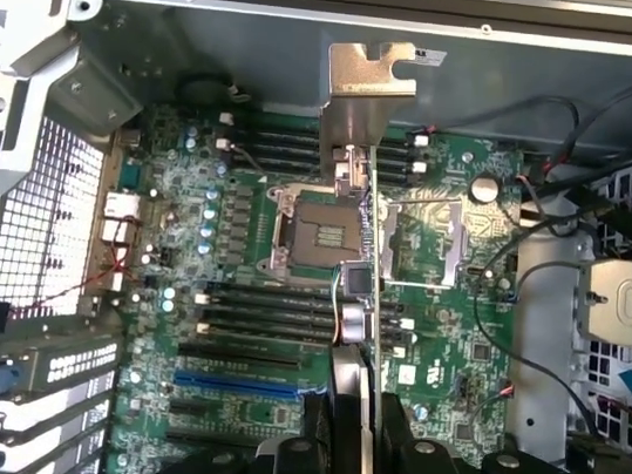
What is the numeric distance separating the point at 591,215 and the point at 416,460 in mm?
263

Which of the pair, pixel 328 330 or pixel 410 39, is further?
pixel 328 330

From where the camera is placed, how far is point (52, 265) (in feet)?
0.895

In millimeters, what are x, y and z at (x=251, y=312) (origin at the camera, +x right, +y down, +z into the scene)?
(-47, 56, 340)

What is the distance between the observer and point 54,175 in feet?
0.862

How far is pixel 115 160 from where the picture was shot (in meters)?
0.335

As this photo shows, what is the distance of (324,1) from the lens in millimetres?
213

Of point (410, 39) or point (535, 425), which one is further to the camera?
point (535, 425)

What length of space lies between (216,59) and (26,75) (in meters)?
0.102

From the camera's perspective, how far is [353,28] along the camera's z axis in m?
0.218

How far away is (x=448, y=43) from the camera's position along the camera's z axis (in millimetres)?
224

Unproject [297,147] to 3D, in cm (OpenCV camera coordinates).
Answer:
(-1.4, -6.9, 35.6)

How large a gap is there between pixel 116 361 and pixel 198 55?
8.69 inches

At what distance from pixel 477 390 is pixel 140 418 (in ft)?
0.814

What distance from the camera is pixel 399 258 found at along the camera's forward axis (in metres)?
0.349

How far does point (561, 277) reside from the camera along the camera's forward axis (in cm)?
35.9

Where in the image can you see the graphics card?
(352, 293)

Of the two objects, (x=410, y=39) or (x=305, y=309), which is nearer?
(x=410, y=39)
